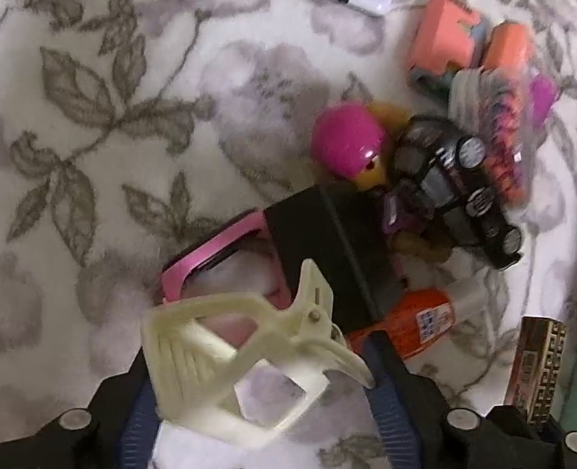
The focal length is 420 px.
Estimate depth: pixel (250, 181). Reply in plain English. Seen from the camera, pixel (250, 181) lies at a depth of 0.180 meters.
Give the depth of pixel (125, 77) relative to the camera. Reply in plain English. The camera's distance to pixel (125, 77) comes out to 0.177 meters.
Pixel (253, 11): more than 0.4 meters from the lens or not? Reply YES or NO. NO.
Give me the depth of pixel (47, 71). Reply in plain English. Measured from the camera, pixel (47, 71) is 0.169 meters away.
